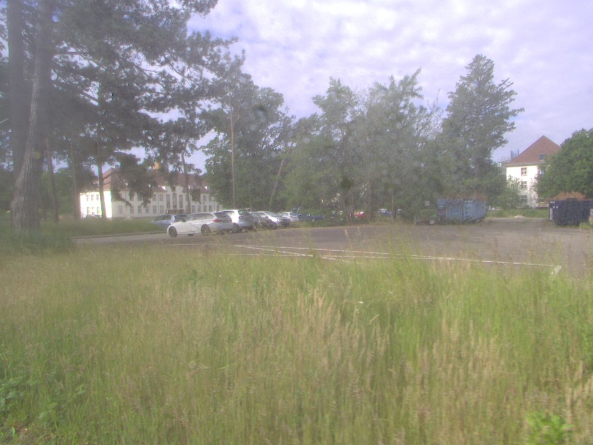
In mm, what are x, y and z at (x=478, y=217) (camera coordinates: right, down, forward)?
(13251, -372, 31678)

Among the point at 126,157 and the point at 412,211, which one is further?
the point at 126,157

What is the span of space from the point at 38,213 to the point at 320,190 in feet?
61.9

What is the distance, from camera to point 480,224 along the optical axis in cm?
2854

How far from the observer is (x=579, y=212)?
26.2 meters

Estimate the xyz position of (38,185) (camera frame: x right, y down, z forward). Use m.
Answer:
(-8.70, -1.21, 15.20)

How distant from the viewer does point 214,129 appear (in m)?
20.2

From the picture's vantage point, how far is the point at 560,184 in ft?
226

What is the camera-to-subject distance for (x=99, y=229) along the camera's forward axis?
34.4 meters

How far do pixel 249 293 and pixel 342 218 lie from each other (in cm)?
2537

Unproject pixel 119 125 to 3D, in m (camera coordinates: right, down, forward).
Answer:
(-8.31, -4.38, 21.04)

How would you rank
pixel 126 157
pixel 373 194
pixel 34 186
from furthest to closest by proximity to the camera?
1. pixel 126 157
2. pixel 373 194
3. pixel 34 186

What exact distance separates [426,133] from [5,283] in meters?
27.6

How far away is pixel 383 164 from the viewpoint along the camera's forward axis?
93.9 feet

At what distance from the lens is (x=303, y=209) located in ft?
119

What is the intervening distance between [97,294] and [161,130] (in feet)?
50.3

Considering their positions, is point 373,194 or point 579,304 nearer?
point 579,304

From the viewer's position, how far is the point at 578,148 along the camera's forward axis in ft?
214

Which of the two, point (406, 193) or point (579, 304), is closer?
point (579, 304)

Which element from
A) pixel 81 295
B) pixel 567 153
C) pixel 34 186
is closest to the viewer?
pixel 81 295

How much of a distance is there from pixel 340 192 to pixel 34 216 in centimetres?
2174

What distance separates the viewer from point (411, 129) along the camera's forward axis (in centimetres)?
2899

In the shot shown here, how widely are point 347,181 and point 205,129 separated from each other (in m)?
12.9
